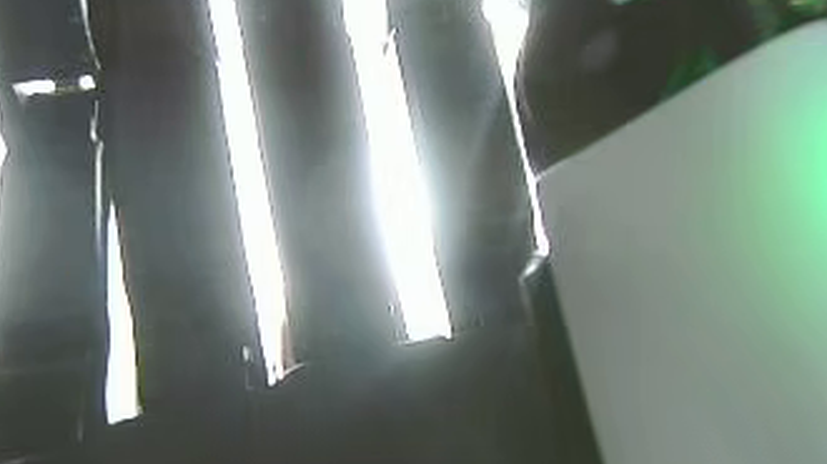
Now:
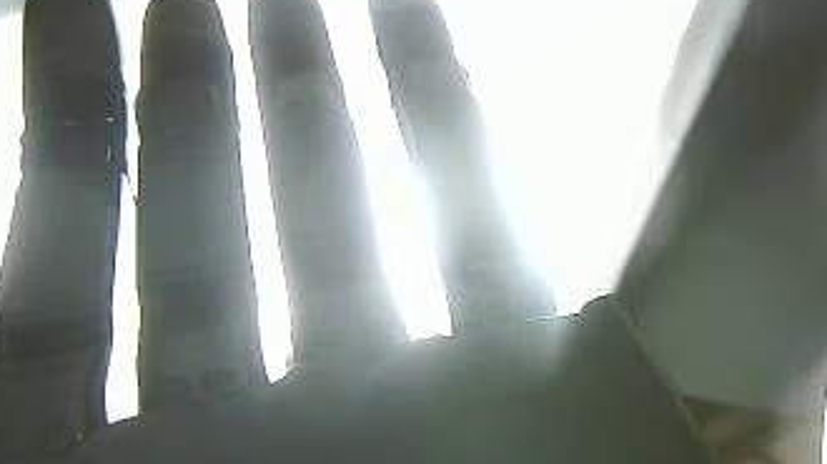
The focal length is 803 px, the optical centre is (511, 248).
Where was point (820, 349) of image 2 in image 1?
out of view
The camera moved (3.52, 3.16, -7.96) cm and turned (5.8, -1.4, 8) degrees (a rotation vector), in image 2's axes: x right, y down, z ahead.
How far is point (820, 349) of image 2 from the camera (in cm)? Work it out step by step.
Same point in image 1: out of view, so can't triangulate
Depth ≈ 90.1 cm
